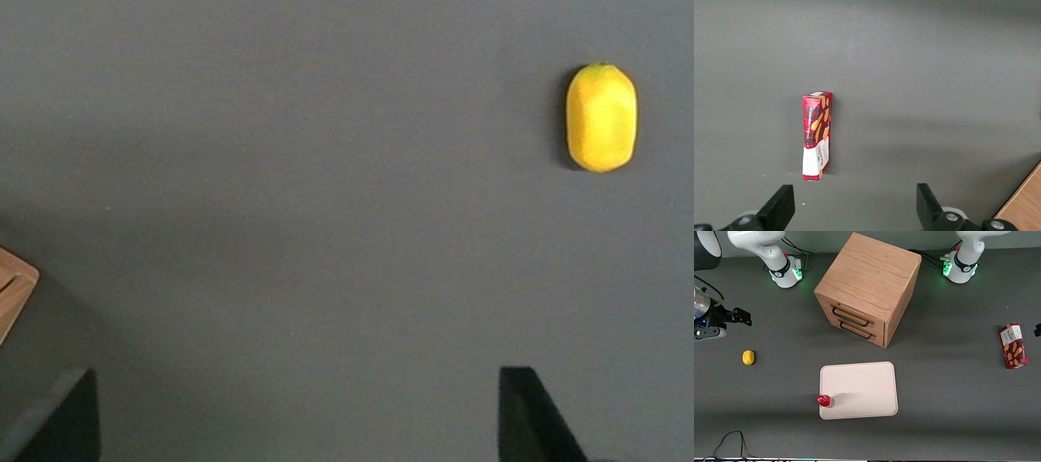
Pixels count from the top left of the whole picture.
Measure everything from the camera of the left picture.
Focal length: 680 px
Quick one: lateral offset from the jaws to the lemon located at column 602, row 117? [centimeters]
right: 20.1 cm

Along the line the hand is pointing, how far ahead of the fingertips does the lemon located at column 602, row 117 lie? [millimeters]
339 mm

